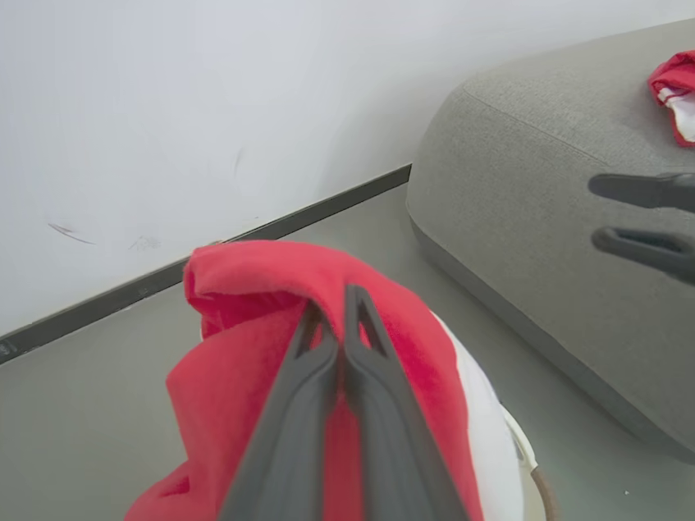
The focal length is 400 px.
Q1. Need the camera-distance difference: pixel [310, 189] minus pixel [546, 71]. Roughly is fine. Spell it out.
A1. Twenty-seven centimetres.

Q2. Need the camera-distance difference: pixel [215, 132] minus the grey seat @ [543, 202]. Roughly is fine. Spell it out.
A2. Twelve centimetres.

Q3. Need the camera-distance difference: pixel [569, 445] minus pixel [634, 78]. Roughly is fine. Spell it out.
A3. Seven centimetres.

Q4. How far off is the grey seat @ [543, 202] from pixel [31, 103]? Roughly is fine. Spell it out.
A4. Fifty-nine centimetres.

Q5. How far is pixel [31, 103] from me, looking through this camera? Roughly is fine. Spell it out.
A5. Forty-three centimetres.

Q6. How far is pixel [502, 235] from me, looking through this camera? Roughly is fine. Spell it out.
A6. Fifty-three centimetres.

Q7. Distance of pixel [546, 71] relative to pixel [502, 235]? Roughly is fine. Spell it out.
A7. Twenty-two centimetres.

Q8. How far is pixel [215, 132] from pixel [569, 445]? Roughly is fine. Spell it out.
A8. Sixty-six centimetres.

